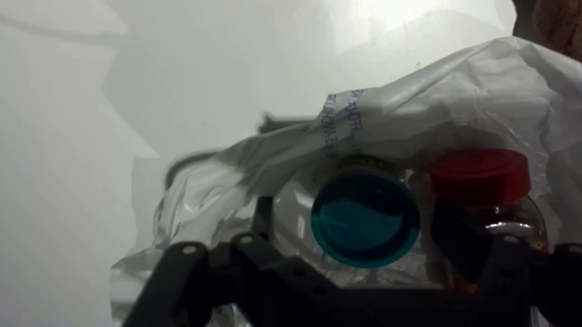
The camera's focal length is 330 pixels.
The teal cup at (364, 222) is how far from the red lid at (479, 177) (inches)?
2.2 inches
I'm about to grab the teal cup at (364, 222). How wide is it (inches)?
2.0 inches
